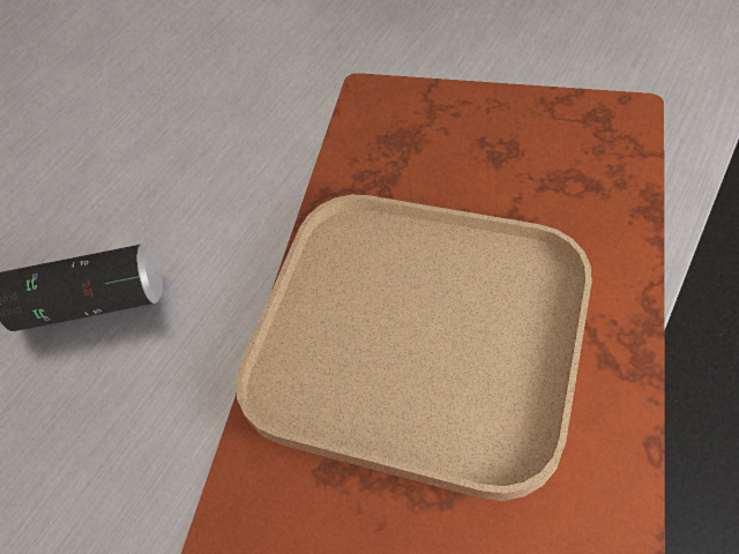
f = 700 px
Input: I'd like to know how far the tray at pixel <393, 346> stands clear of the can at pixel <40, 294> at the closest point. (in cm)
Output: 9.7
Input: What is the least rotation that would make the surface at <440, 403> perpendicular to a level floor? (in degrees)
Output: 90
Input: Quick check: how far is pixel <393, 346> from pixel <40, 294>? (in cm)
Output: 29.7
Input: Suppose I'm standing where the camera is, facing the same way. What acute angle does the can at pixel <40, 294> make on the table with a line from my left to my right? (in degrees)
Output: 10
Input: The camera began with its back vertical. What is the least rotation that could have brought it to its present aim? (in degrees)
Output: 56
